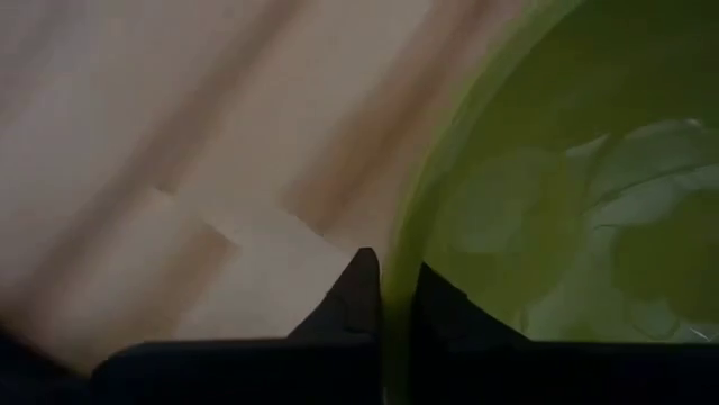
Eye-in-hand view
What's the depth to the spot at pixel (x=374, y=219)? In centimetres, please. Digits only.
17.9
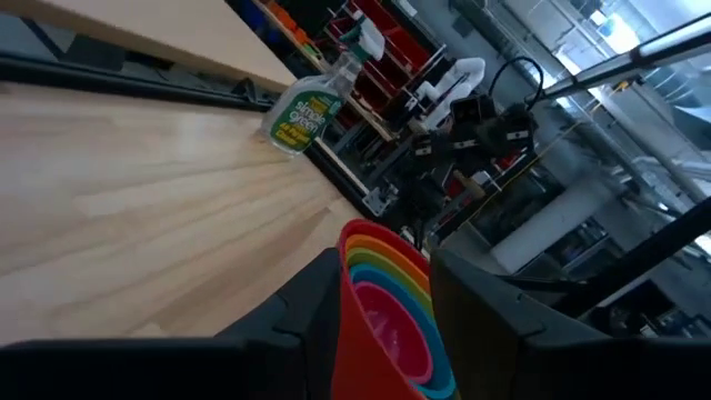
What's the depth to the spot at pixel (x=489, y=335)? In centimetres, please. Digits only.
6.9
